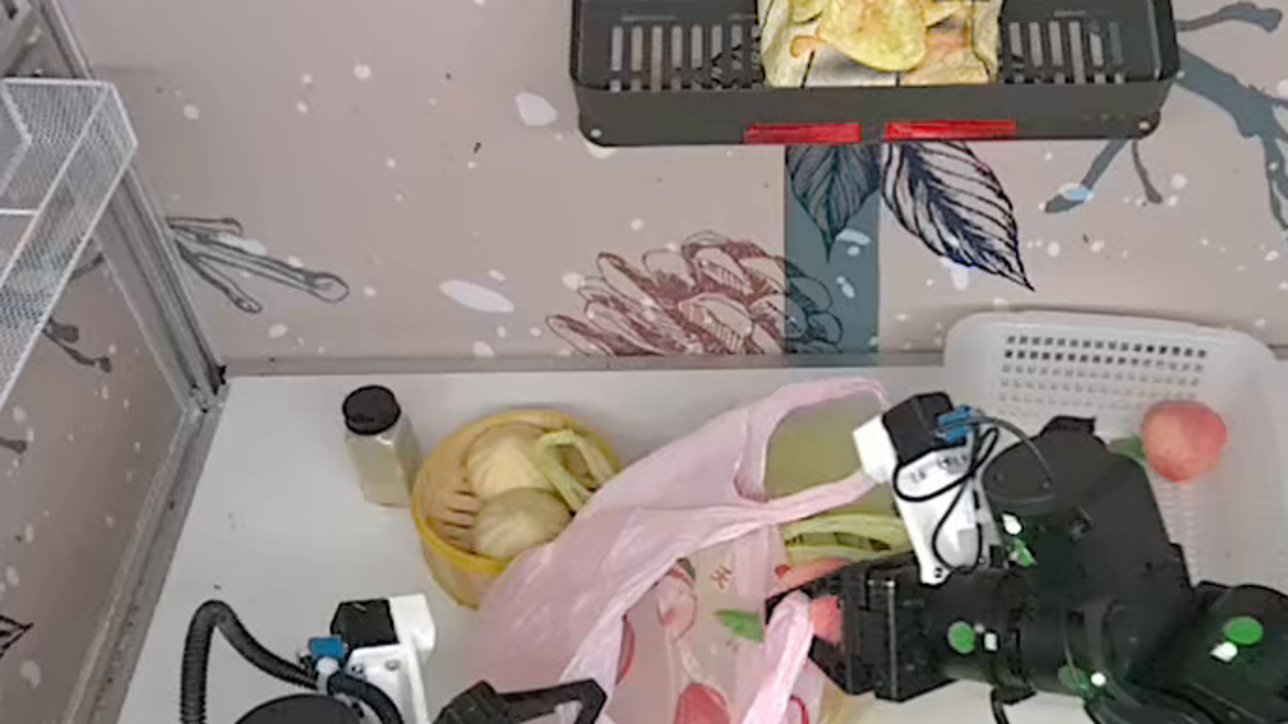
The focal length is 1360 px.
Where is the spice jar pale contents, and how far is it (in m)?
(379, 439), 1.072 m
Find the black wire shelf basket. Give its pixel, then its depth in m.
(666, 38), 0.958 m
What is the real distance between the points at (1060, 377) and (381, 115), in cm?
59.7
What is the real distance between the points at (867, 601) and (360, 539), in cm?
60.3
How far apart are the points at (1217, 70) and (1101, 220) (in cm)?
16.1
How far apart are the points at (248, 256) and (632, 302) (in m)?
0.337
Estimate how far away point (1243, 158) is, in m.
1.147
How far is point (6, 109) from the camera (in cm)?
92.6
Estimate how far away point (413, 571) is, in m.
1.080
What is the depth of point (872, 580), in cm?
66.1
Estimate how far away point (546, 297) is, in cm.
123.3
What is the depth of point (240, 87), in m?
1.077
